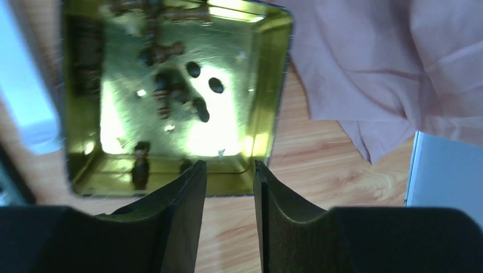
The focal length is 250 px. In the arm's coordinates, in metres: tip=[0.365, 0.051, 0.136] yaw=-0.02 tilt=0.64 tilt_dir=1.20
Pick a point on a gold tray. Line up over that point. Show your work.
Gold tray: at (238, 45)
Going straight down, the gripper lands at: (205, 124)
Gap right in the image ≈ 0.035 m
Gap up in the image ≈ 0.081 m
Image right, in the arm's axes = (cos(yaw), sin(yaw)) = (cos(-0.02), sin(-0.02)) = (1.000, -0.020)
Image up, in the arm's axes = (-sin(yaw), cos(yaw)) = (0.020, 1.000)
Move = gap right · image right + gap up · image up = 0.035 · (1.000, -0.020) + 0.081 · (0.020, 1.000) = (0.037, 0.080) m
Target = tip + move = (0.365, 0.051) + (0.037, 0.080) = (0.402, 0.131) m
Distance to move = √(0.037² + 0.080²) = 0.088 m
Lined up already (within 0.02 m)? 0.088 ≥ 0.02, so no
